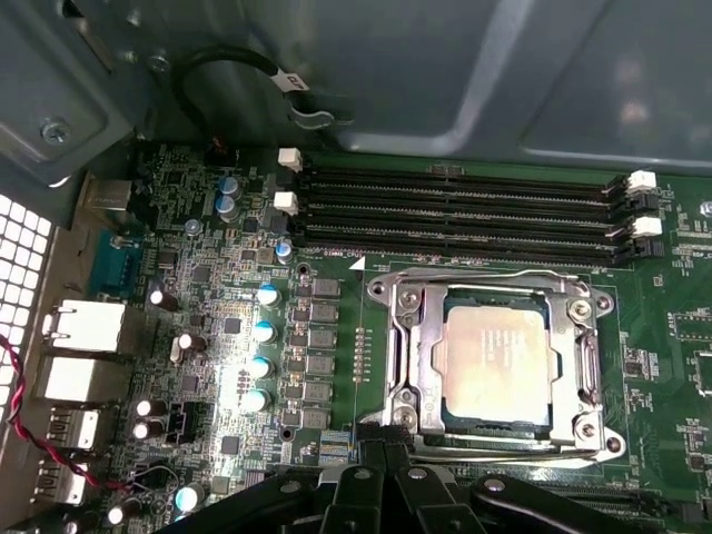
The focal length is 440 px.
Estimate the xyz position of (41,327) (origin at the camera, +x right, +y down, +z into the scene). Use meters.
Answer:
(-0.107, 0.019, 0.148)

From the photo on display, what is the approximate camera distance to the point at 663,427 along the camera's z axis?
0.561 feet

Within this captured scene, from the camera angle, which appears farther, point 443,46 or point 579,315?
point 579,315

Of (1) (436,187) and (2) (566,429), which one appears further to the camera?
(1) (436,187)

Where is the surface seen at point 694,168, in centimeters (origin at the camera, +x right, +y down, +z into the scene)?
(15.3, -4.7, 19.6)

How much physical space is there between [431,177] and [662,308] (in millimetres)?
112

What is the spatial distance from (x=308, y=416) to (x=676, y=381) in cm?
14.8

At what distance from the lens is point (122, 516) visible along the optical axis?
0.499 feet

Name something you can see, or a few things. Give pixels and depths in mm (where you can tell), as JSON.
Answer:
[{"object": "cpu cover", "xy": [418, 356], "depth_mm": 172}, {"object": "green motherboard", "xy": [200, 333], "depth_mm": 180}, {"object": "thin wire locking lever", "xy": [523, 273]}]

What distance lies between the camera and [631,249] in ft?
0.577

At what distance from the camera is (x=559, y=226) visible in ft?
0.621

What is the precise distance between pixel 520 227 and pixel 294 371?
113mm

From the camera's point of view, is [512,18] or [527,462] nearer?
[512,18]

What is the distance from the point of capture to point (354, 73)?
0.159 meters

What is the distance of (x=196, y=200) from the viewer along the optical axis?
19.5cm

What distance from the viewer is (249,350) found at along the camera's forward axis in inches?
7.00

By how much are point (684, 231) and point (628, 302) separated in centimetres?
4.4

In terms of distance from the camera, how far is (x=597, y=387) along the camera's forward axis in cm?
17.0
